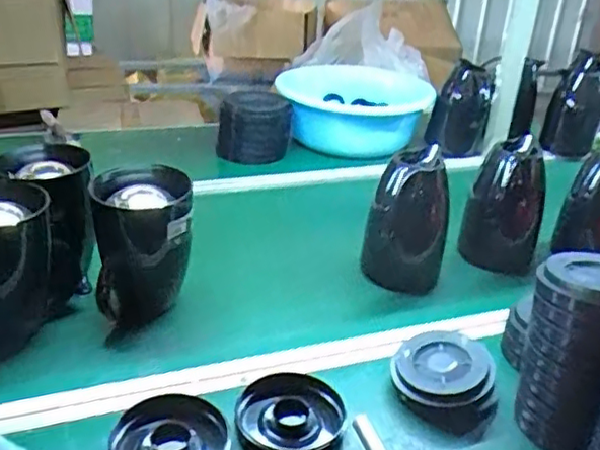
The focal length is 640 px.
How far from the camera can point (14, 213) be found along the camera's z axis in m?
0.779

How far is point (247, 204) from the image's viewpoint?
1.277m

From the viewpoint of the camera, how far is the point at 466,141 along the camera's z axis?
1.513 meters

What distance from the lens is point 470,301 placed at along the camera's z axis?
1105 mm

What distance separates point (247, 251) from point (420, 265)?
0.414 metres

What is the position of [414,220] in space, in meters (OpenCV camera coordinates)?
(0.179, -0.007, 1.010)

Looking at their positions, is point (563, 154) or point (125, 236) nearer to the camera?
point (125, 236)

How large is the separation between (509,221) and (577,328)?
0.411m

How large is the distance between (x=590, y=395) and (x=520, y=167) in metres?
0.432

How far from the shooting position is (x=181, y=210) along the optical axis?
82.7 cm

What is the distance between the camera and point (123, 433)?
0.694m

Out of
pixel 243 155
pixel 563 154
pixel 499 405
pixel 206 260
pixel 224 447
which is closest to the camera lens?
pixel 224 447

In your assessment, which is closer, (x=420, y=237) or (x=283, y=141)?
(x=420, y=237)

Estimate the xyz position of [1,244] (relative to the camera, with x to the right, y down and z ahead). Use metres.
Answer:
(-0.358, 0.024, 0.770)

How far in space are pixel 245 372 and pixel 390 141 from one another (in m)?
0.866

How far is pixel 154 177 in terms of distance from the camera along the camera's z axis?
881mm

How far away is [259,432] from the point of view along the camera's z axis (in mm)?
734

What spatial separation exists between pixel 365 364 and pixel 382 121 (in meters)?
0.818

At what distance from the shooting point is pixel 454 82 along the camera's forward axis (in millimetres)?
1531

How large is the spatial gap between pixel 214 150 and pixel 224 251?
0.912 ft

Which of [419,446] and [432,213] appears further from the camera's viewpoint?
[432,213]

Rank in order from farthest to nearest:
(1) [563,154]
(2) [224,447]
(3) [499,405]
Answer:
(1) [563,154] > (3) [499,405] > (2) [224,447]

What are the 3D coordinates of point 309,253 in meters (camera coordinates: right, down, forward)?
(0.021, 0.063, 1.394)
